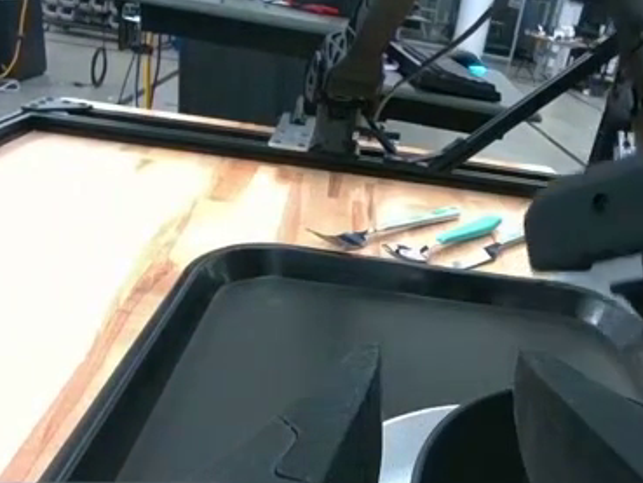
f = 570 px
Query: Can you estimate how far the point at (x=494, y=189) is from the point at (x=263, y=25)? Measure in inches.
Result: 21.9 inches
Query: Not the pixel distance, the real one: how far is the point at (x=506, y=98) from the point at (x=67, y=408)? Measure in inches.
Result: Around 35.5 inches.
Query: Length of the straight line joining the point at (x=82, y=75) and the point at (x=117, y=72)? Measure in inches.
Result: Somewhere around 8.0 inches.
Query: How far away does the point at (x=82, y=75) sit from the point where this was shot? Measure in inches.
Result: Estimated at 149.8 inches.
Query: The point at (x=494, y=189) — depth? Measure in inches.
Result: That's 29.0 inches.
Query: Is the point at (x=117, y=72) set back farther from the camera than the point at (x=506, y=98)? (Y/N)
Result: Y.
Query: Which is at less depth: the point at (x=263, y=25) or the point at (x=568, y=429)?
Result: The point at (x=568, y=429) is closer to the camera.
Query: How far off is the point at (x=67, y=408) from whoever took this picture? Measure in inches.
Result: That's 12.5 inches.
